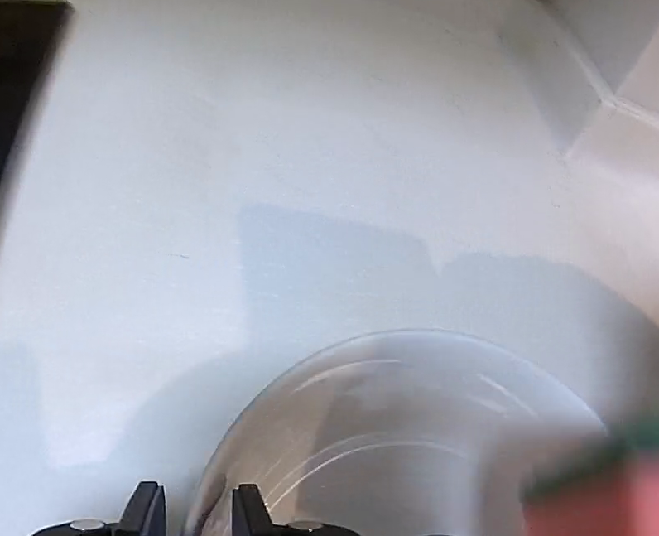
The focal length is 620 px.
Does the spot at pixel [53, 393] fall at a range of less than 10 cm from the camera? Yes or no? No.
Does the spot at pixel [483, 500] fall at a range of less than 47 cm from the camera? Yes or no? Yes.
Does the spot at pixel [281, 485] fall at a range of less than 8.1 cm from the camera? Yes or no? No.
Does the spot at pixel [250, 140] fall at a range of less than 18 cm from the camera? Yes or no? No.
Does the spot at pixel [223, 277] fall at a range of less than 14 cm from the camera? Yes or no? No.
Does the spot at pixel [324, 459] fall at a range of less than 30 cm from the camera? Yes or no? Yes.
